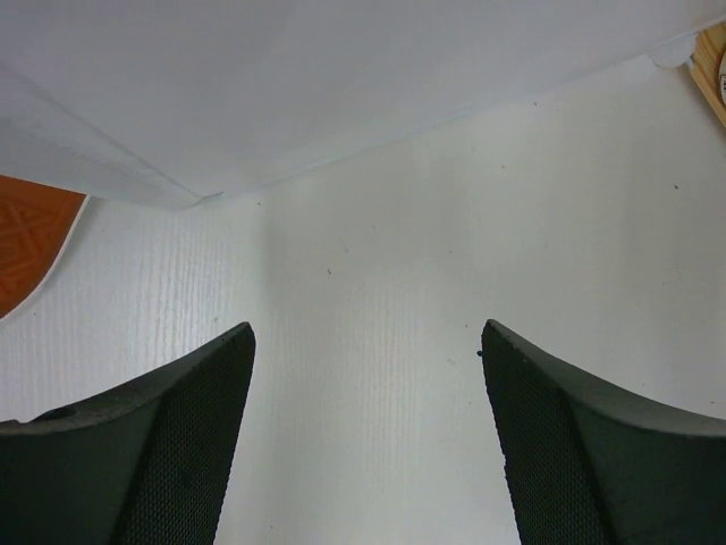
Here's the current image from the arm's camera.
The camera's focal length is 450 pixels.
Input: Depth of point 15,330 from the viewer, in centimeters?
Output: Its depth is about 27.7 centimeters.
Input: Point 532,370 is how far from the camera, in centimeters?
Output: Approximately 10.1 centimeters.
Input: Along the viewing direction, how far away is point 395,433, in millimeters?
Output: Point 395,433 sits about 344 millimeters away.
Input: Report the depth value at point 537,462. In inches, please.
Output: Around 3.9 inches.
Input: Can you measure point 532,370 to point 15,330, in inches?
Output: About 12.4 inches.
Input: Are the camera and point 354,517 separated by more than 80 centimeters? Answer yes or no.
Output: no
